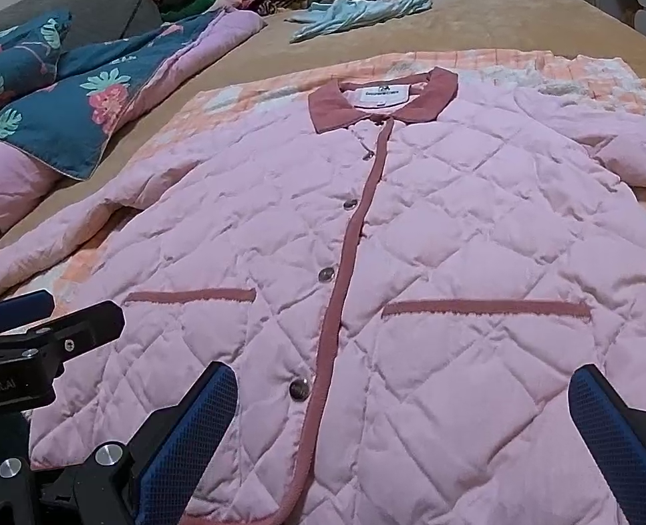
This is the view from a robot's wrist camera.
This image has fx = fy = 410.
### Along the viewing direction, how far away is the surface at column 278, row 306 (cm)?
30.5 centimeters

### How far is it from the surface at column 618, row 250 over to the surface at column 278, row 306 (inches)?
10.3 inches

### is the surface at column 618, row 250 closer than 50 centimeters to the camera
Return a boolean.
true

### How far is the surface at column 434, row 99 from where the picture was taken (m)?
0.523 meters

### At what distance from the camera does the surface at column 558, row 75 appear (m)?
0.587 meters

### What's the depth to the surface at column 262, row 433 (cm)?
24.1 centimeters

